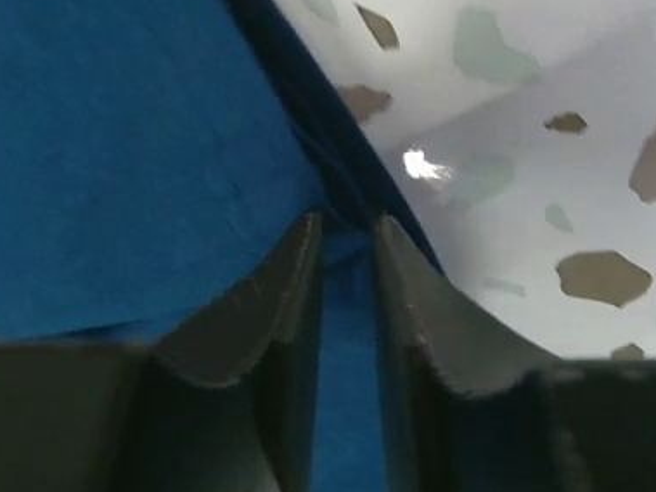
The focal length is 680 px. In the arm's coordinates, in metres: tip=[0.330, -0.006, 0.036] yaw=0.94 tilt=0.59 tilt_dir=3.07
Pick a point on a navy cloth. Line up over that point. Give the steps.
Navy cloth: at (104, 129)
Where the gripper would land: (369, 198)
Gap right in the image ≈ -0.074 m
Gap up in the image ≈ 0.009 m
Image right, in the arm's axes = (cos(yaw), sin(yaw)) = (cos(0.94), sin(0.94)) = (0.590, 0.808)
Image up, in the arm's axes = (-sin(yaw), cos(yaw)) = (-0.808, 0.590)
Move = gap right * image right + gap up * image up = -0.074 * (0.590, 0.808) + 0.009 * (-0.808, 0.590) = (-0.051, -0.054) m
Goal = tip + move = (0.330, -0.006) + (-0.051, -0.054) = (0.279, -0.060) m
Distance to move = sqrt((-0.051)^2 + (-0.054)^2) = 0.074 m
Lined up already (within 0.02 m)? 0.074 >= 0.02, so no
